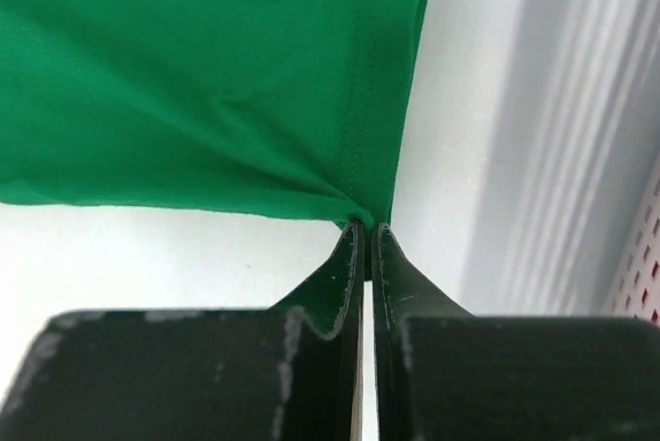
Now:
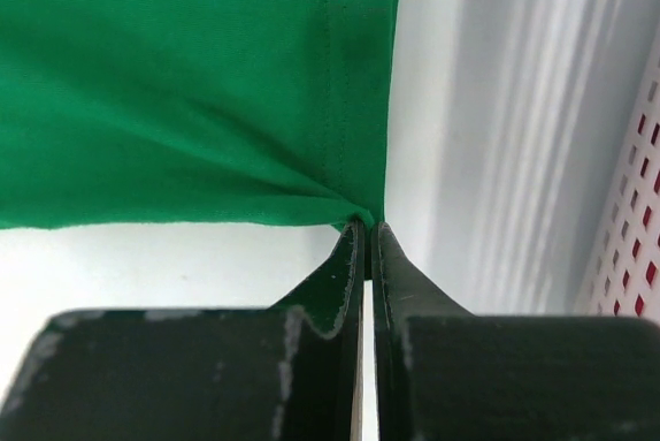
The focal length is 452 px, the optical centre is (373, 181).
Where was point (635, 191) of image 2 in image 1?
[657, 220]
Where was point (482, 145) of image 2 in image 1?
[521, 169]
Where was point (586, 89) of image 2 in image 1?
[619, 126]
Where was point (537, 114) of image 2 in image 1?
[573, 145]
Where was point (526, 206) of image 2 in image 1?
[557, 227]
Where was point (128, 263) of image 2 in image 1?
[201, 249]
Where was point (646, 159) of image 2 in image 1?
out of view
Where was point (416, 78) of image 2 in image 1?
[468, 107]
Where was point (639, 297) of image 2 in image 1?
[655, 312]
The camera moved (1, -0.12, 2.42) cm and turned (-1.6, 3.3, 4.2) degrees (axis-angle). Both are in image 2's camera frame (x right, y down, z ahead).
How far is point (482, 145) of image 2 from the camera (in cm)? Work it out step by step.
Match in image 1: (521, 169)
Lens distortion: small
Without the rotation = (521, 169) rotated by (1.6, -3.3, -4.2) degrees = (491, 147)
Disparity in x = 491 - 482 = 9 px, too small to triangulate
Estimated depth ≈ 16.9 cm
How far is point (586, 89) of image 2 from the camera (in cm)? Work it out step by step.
Match in image 1: (619, 126)
Lens distortion: small
Without the rotation = (619, 126) rotated by (1.6, -3.3, -4.2) degrees = (582, 98)
Disparity in y = 98 - 89 = 9 px, too small to triangulate
Estimated depth ≈ 16.1 cm
